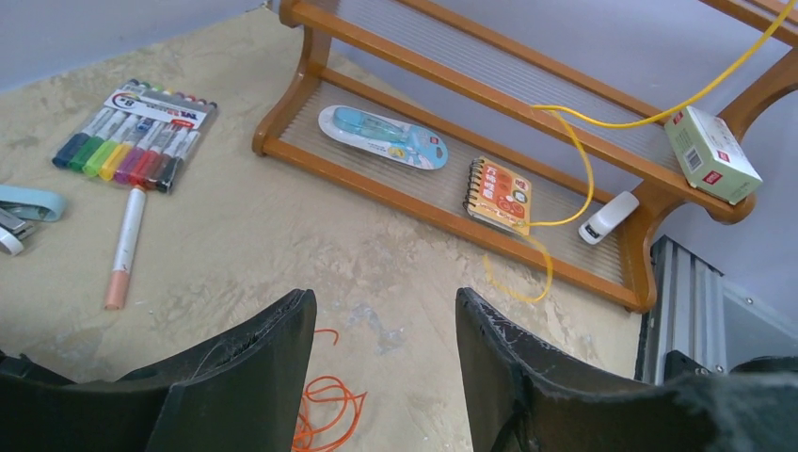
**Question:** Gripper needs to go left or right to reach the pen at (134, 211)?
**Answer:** left

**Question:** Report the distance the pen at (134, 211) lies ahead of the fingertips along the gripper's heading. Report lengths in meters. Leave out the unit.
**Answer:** 0.17

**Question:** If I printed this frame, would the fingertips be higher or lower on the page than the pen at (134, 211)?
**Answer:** lower

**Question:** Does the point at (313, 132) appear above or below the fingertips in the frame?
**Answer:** above

